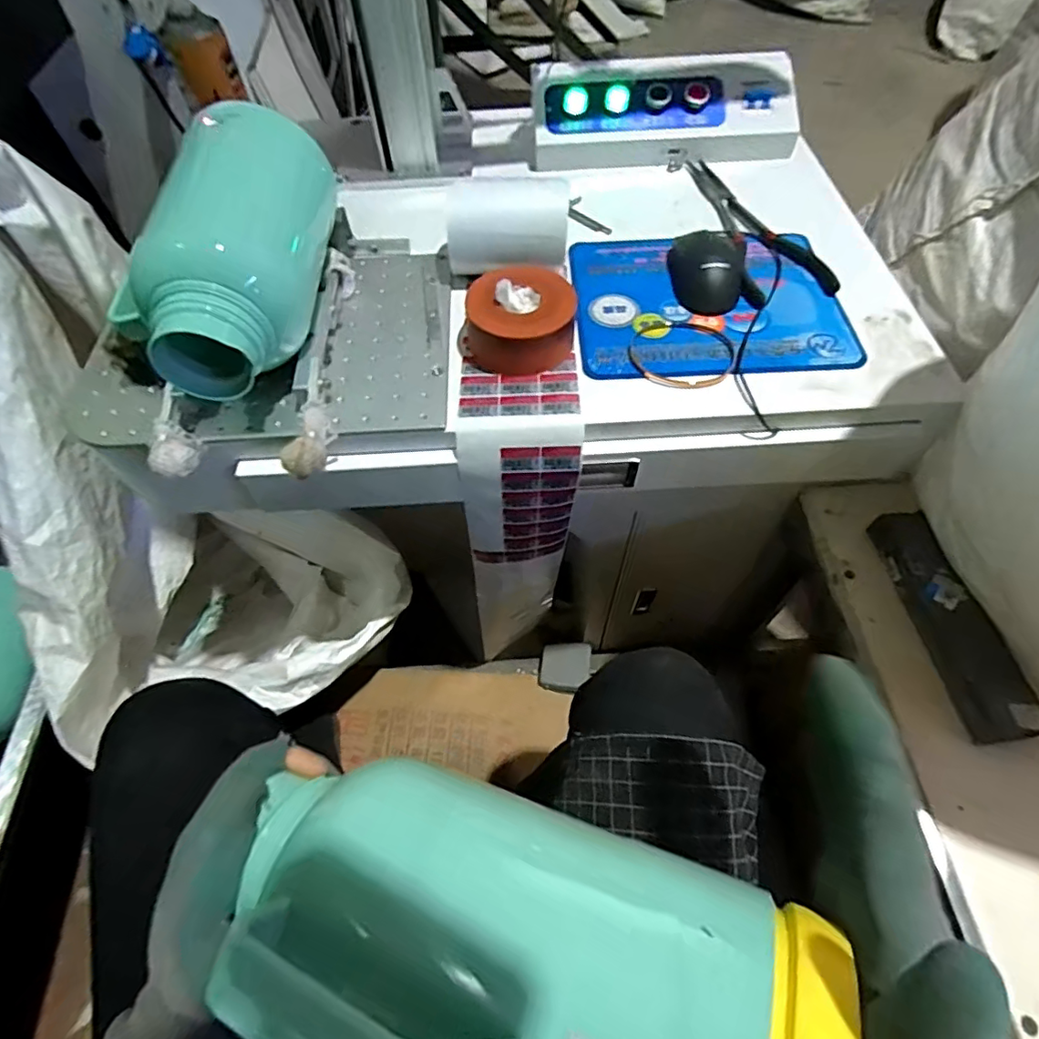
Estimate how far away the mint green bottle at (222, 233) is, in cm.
46.7
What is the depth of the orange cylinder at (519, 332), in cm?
51.5
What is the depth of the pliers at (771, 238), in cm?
62.3
